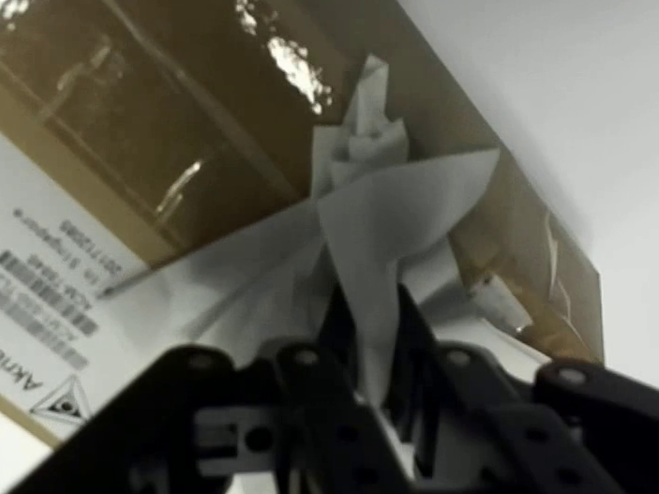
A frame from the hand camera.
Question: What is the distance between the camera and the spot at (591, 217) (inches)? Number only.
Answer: 9.5

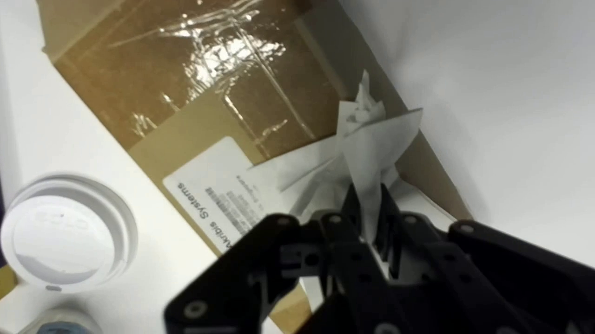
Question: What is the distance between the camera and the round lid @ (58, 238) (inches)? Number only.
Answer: 9.2

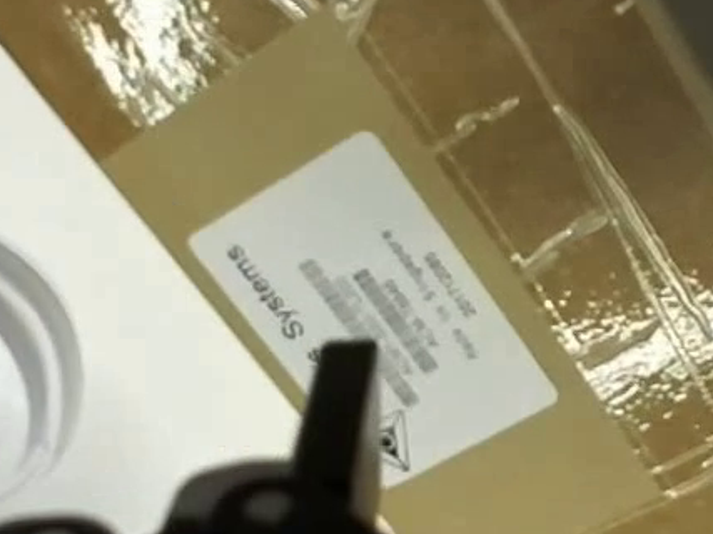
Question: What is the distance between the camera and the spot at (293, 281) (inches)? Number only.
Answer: 10.4

